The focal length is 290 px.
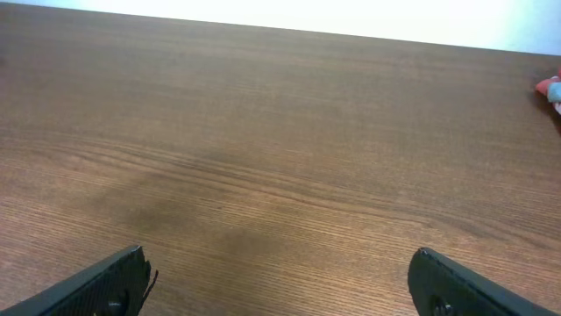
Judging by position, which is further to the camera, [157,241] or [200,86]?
[200,86]

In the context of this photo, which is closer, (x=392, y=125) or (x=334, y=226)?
(x=334, y=226)

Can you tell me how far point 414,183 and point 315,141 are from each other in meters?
0.116

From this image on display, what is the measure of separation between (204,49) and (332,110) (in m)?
0.272

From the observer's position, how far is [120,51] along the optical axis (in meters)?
0.502

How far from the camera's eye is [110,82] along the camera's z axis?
0.430m

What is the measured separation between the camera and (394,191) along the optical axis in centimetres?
28.6

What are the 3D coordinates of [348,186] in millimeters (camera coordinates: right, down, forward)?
(72, 30, 291)

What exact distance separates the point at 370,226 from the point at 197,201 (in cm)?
16.4

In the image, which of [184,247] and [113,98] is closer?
[184,247]

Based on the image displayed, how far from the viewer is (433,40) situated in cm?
53.8

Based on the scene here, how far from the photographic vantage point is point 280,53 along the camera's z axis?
1.639ft

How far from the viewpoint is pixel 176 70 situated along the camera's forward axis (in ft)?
1.494

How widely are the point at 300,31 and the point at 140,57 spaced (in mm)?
304

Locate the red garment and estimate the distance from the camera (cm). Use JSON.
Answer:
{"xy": [543, 86], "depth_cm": 41.3}

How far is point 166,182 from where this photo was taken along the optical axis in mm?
292

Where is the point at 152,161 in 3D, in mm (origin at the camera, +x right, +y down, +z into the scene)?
(-138, 4, 314)

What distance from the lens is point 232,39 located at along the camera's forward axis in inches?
21.35
